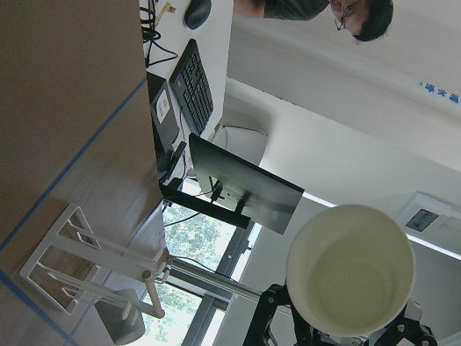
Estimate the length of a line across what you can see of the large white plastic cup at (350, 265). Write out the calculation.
Real size ~ 8.5 cm
Opposite edges: (350, 205), (350, 336)
Size in the image = 336 - 205 = 131 px
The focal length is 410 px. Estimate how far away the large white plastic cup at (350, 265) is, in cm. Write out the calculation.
Distance from the camera = focal length * real size / size in the image = 410 * 8.5 / 131 = 26.6 cm
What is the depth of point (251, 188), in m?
1.101
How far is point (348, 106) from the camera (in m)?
2.363
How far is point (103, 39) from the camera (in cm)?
56.7
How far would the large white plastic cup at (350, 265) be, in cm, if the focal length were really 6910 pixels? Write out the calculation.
Distance from the camera = focal length * real size / size in the image = 6910 * 8.5 / 131 = 448.4 cm
